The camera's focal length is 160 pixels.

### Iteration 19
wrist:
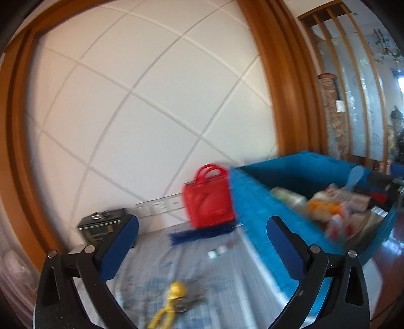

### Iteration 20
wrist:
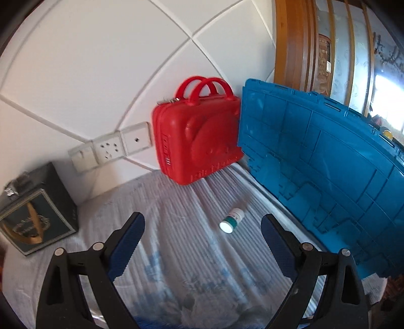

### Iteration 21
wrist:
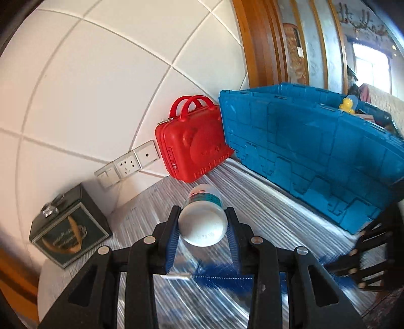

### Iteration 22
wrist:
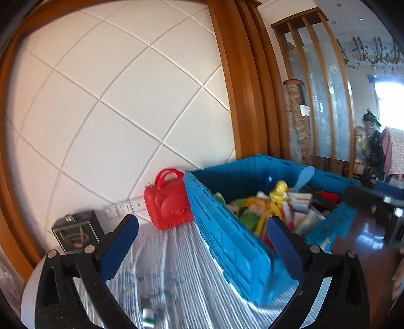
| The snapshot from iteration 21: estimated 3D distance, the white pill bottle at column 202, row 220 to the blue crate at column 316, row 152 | 28.7 cm |
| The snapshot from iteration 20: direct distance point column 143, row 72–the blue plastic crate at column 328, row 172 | 46.6 cm |
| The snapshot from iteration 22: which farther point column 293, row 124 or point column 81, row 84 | Point column 293, row 124 |
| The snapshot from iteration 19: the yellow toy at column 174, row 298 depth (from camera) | 34.5 cm |
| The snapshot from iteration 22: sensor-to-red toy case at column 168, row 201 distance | 69.0 cm |
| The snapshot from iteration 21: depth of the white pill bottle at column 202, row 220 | 10.2 cm |
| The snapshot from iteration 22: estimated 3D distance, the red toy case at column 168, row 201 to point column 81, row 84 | 75.7 cm |
